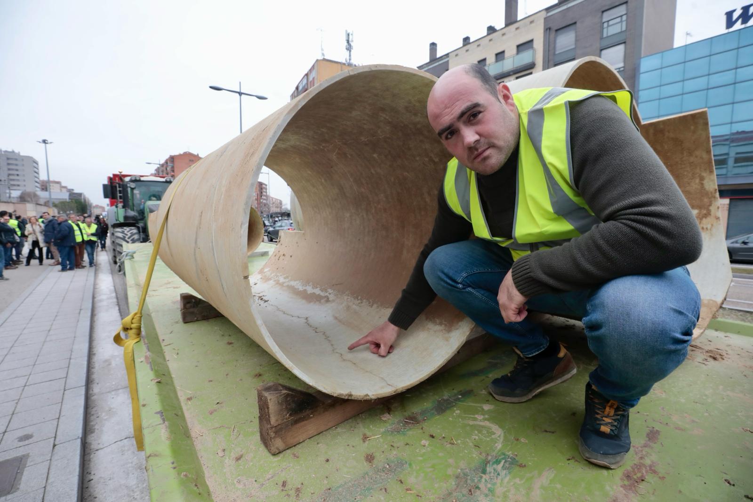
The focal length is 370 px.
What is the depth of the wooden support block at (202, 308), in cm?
287.5
